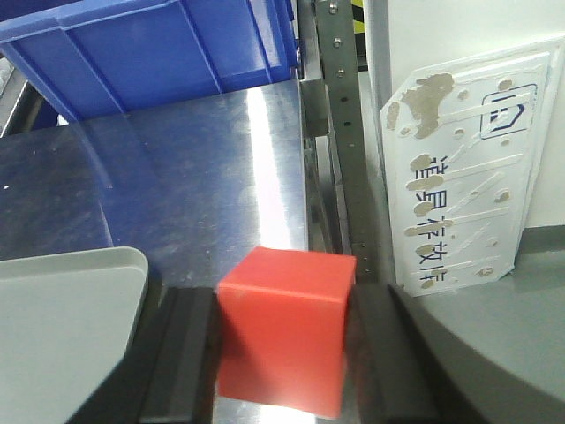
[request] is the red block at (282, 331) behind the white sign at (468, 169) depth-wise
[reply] no
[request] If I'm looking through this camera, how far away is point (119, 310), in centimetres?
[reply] I'd say 33.5 cm.
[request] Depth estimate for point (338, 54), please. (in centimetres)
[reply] Maybe 62.3 cm.
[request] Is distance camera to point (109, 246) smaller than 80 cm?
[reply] yes
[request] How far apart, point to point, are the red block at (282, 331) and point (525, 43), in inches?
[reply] I get 28.8 in.
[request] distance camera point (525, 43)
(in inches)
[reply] That's 26.7 in.
